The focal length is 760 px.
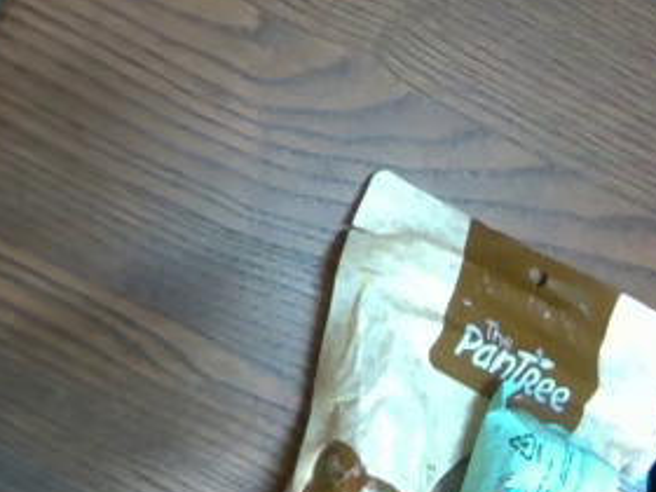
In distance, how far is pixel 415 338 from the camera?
0.924 feet

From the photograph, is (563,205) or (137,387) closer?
(137,387)

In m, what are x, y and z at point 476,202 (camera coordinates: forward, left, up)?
(0.312, -0.058, 0.018)

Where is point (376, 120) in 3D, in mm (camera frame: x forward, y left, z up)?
(304, -18, 50)

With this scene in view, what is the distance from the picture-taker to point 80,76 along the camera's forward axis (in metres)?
0.278

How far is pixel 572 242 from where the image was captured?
0.322m

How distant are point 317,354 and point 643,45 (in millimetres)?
188

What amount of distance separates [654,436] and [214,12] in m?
0.243

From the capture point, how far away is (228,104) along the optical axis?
0.290m

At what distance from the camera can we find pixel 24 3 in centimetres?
27.3

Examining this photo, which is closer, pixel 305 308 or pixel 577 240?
pixel 305 308

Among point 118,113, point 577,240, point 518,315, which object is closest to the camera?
point 118,113

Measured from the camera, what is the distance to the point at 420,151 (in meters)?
0.307

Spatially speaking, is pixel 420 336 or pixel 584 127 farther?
pixel 584 127

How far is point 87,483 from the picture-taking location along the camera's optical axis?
27.8cm

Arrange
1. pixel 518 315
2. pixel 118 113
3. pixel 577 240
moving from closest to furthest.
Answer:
pixel 118 113, pixel 518 315, pixel 577 240

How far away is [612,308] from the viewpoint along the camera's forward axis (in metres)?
0.322

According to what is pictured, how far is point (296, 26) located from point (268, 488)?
7.02 inches

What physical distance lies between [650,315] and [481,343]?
8.3cm

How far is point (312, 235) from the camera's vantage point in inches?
11.70

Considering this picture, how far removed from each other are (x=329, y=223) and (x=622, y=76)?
5.50 inches

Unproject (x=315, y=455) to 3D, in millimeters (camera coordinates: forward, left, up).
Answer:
(276, 5, -74)

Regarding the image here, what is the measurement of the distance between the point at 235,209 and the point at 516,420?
12.7cm
